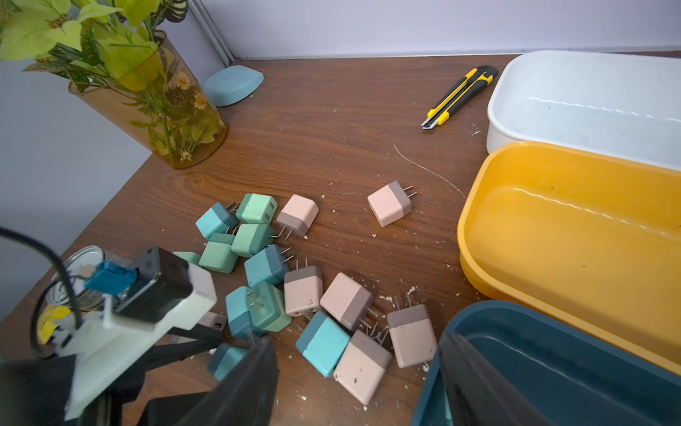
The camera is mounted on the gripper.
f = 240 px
- Is the yellow box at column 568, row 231 further left than the gripper is?
(A) No (B) Yes
- (A)
- Under 10 cm from my fingertips to the stored teal-blue plug at column 266, row 267?
(A) Yes (B) No
- (B)
- Give me the range from the camera to the yellow box.
(A) 57.0 cm (B) 13.1 cm (C) 27.3 cm (D) 6.3 cm
- (C)
